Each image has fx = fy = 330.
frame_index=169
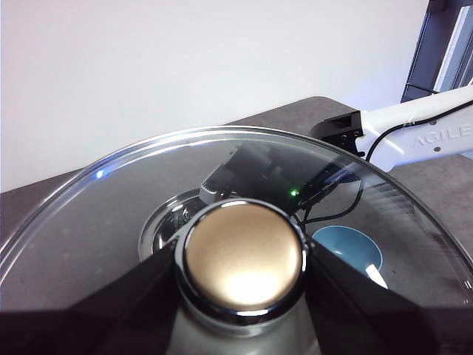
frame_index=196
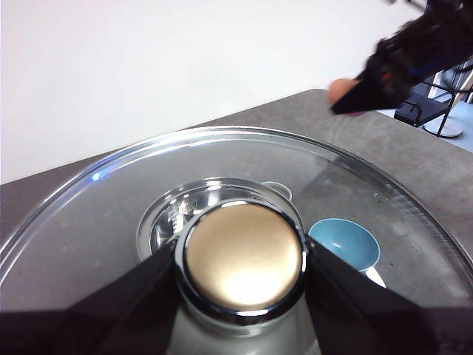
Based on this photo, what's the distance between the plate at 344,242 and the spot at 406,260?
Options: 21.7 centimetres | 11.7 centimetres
11.7 centimetres
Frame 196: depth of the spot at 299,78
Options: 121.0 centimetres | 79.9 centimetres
121.0 centimetres
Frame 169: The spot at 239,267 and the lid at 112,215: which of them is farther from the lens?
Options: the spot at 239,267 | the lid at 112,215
the lid at 112,215
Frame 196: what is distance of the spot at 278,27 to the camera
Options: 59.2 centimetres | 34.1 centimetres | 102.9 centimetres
102.9 centimetres
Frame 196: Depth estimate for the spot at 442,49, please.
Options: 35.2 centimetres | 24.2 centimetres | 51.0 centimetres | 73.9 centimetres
35.2 centimetres
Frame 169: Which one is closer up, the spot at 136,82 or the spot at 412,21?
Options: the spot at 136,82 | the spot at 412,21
the spot at 136,82
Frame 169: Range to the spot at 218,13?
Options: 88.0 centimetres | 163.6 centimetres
88.0 centimetres
